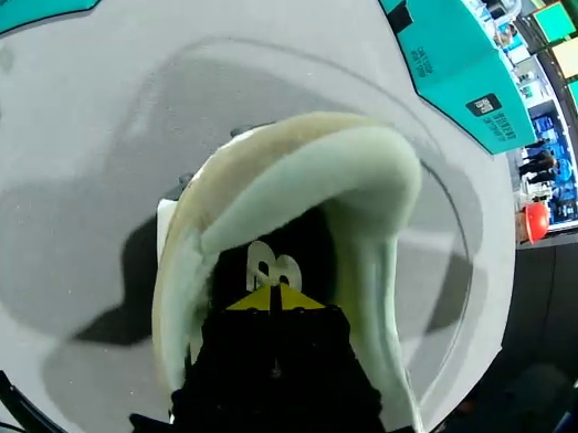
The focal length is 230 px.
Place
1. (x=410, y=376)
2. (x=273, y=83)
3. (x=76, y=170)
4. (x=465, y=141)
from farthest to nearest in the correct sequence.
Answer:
(x=465, y=141)
(x=410, y=376)
(x=273, y=83)
(x=76, y=170)

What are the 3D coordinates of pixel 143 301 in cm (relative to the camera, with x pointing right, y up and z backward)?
(-8.5, -5.2, -11.3)

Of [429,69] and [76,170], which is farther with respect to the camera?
[429,69]

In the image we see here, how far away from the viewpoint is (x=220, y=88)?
14.4 cm

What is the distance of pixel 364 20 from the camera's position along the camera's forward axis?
23.3cm

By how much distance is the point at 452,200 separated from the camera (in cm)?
26.0

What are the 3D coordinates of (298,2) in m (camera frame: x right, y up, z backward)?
(0.016, 0.246, -0.187)

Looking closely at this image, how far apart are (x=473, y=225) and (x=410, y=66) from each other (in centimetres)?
26.2

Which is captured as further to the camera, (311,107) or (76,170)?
(311,107)

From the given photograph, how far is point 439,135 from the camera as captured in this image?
26.4 centimetres

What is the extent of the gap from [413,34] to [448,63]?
84 mm

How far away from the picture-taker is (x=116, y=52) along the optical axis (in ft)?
0.36

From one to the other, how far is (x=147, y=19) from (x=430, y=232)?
1.159ft

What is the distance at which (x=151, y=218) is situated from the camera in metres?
0.12

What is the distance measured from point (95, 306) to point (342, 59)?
0.30 m

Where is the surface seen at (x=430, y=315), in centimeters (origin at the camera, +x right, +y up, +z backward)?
(16.8, -11.9, -22.3)

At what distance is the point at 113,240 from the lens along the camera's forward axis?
0.357 ft

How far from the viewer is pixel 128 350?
0.341 feet

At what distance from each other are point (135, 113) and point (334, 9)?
0.27 meters

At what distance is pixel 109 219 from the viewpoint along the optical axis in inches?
4.29

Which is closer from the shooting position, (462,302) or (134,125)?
(134,125)

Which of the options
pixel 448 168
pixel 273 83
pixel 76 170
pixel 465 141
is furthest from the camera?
pixel 465 141

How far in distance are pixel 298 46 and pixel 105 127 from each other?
0.18m
